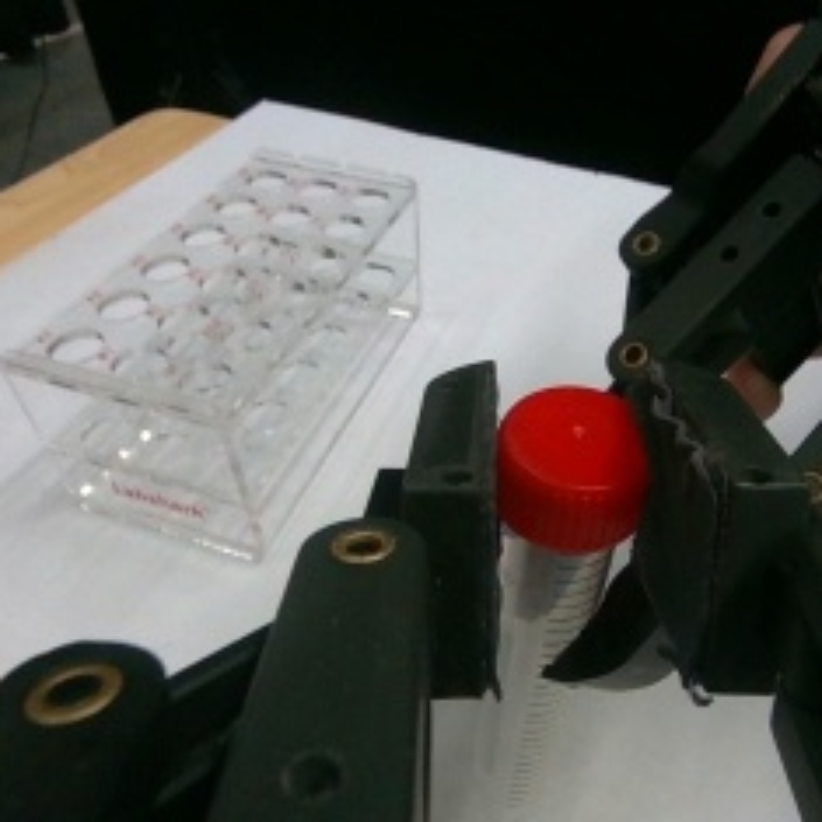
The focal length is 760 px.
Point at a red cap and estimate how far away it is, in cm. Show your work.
Pixel: (575, 470)
Opposite edges: (571, 390), (571, 550)
Size in pixels = 550 − 390 = 160 px
True size ≈ 1.9 cm
Distance from the camera = focal length × true size / size in pixels = 760 × 1.9 / 160 = 9.0 cm
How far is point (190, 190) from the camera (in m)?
0.46
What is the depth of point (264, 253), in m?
0.29
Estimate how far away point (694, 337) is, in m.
0.14
